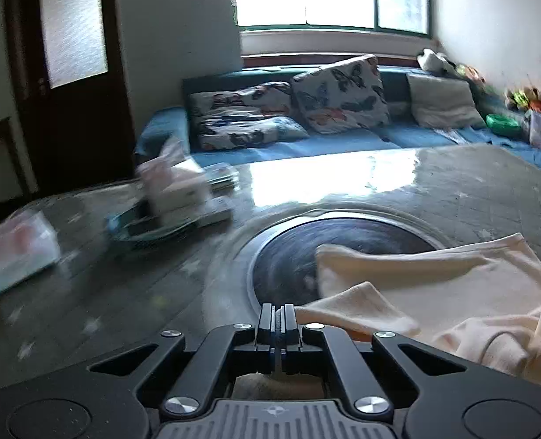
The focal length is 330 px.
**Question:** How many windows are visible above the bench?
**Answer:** One

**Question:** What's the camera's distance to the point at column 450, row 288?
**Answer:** 1.0 feet

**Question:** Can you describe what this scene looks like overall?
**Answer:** A gripper reaches over a dark tabletop, where a crumpled beige cloth lies across a round, dark area. Behind the table is a blue cushioned bench with several pillows, under a bright window. A brown door stands on the left, and some small colorful items and a plant are at the right.

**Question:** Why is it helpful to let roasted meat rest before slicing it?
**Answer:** Resting helps the meat hold on to more of its juices when it is cut.

